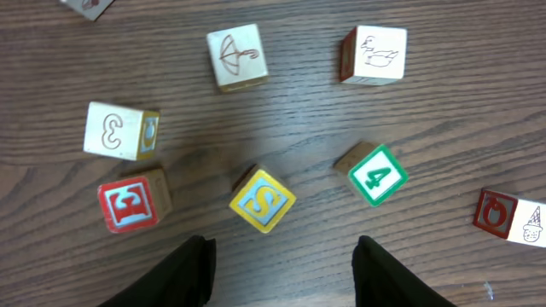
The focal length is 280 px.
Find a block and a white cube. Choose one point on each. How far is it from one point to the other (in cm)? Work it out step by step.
Block: pixel (237, 56), depth ≈ 15.8 cm
White cube: pixel (122, 127), depth ≈ 15.7 cm
Gap in the image plane ≈ 7.7 cm
Depth gap = 15.8 - 15.7 = 0.1 cm
Distance = √(gap in the image plane² + depth gap²) = √(7.7² + 0.1²) = 7.7 cm
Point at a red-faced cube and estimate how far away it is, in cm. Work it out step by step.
Location: (133, 197)
Edges: (128, 177), (143, 227)
Size in pixels = √((143 - 128)² + (227 - 177)²) = 52 px
Physical size ≈ 3.1 cm
Distance = focal length · physical size / size in pixels = 280 · 3.1 / 52 = 16.7 cm
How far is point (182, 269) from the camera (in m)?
0.071
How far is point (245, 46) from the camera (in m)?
0.158
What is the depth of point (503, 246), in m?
0.216
